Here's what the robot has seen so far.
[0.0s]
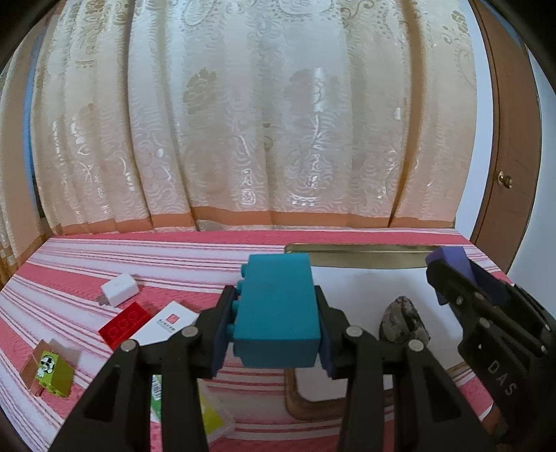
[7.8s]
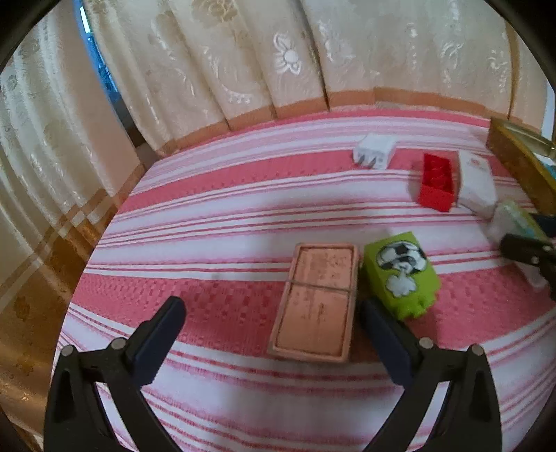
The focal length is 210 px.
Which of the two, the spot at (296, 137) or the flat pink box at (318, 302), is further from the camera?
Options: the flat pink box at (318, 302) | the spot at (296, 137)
the spot at (296, 137)
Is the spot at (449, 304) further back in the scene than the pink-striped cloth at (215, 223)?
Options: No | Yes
No
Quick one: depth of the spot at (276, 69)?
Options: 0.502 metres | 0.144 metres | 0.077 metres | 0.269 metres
0.269 metres
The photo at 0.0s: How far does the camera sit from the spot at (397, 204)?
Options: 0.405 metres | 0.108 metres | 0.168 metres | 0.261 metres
0.405 metres
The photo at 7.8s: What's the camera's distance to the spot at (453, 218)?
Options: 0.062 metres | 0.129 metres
0.129 metres
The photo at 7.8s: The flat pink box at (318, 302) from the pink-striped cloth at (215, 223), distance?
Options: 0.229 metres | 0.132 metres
0.132 metres
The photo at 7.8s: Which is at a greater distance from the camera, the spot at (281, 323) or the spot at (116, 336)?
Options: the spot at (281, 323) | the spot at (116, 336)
the spot at (116, 336)
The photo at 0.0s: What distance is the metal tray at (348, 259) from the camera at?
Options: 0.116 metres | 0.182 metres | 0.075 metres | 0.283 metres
0.283 metres
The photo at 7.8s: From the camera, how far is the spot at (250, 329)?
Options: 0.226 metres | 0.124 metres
0.124 metres
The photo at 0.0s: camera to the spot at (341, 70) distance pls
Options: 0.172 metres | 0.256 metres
0.256 metres
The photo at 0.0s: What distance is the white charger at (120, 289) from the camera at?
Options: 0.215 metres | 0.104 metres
0.215 metres
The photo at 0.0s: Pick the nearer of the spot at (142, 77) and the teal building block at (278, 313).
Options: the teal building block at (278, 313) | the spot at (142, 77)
the teal building block at (278, 313)
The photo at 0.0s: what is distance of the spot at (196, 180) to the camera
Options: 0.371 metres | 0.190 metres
0.371 metres
